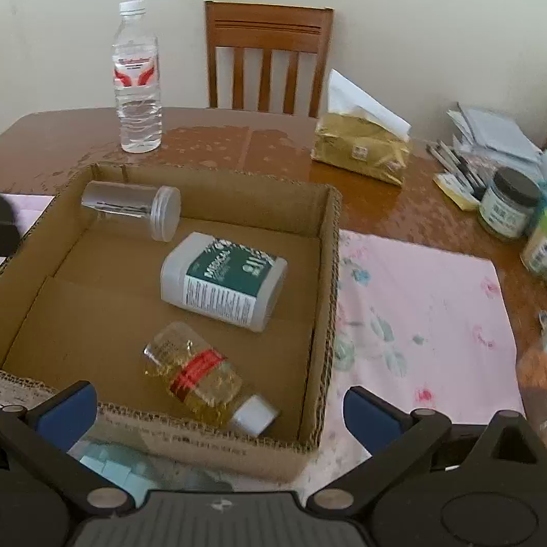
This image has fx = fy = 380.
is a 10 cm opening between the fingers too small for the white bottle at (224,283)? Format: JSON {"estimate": false}
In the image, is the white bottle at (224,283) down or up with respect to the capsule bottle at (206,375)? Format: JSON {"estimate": "up"}
